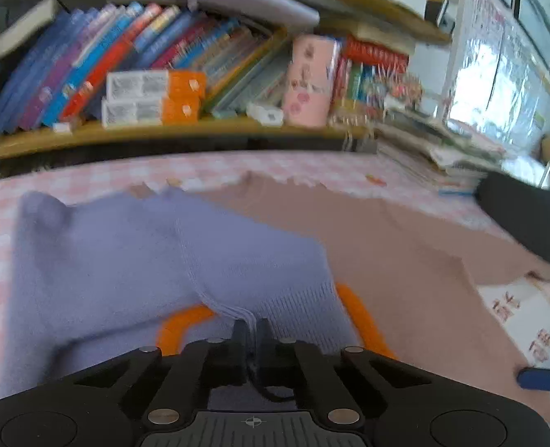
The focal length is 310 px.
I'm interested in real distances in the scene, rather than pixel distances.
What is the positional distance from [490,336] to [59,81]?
23.94 inches

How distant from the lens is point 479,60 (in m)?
1.06

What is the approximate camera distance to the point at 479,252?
321mm

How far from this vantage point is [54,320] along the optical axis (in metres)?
0.13

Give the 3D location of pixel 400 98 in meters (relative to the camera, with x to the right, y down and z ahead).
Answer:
(0.285, -0.286, 0.615)

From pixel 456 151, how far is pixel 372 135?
0.615ft

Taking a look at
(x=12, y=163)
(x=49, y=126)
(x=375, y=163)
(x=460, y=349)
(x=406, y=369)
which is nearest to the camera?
(x=406, y=369)

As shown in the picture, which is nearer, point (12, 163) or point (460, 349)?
point (460, 349)

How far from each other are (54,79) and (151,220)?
1.133 ft

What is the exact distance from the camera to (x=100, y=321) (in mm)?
145

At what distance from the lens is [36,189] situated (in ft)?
0.93

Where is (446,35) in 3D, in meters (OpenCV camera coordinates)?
(0.407, -0.450, 0.541)

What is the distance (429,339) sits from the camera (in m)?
0.19

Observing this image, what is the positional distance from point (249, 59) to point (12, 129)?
1.344ft

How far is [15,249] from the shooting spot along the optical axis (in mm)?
157

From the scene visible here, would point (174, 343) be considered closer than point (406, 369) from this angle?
No

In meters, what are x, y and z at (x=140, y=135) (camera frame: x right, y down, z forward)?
(-0.191, -0.131, 0.402)

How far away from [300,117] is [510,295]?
1.362 feet

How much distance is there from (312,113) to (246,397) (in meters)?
0.47

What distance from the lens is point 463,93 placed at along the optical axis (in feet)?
3.71

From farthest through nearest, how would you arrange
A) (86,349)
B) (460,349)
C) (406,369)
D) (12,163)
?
(12,163) → (460,349) → (86,349) → (406,369)

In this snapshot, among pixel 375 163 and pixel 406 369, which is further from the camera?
pixel 375 163

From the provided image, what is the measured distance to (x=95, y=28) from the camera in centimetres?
33.5
